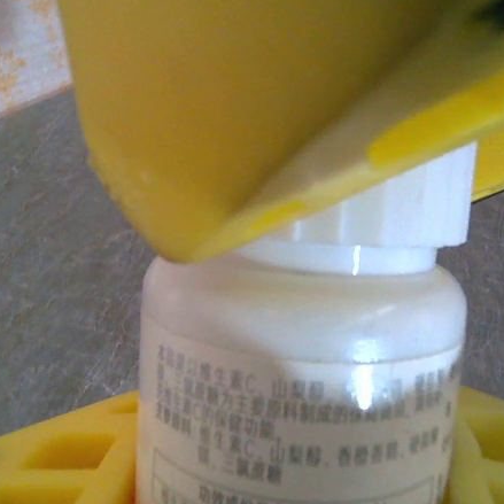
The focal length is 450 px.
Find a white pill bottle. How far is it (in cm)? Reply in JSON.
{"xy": [299, 379], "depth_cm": 5.3}
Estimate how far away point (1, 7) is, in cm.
43.3
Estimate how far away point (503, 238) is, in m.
0.373
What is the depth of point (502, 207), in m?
0.407
